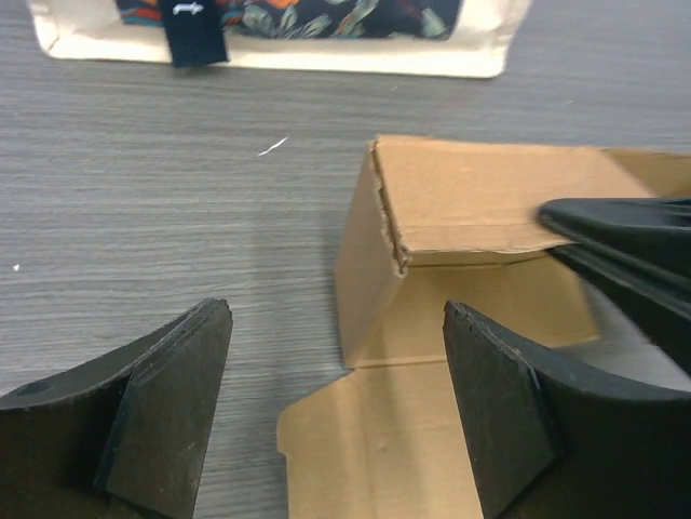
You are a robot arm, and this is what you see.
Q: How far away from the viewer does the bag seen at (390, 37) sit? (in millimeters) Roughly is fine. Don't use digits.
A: Three hundred seven millimetres.
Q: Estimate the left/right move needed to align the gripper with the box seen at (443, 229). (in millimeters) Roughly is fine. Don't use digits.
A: Thirty-six millimetres to the right.
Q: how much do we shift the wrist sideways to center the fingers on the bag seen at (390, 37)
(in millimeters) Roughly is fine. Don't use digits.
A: Thirty-seven millimetres to the right.
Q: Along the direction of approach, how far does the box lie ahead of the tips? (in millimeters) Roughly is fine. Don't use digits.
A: Eighteen millimetres.
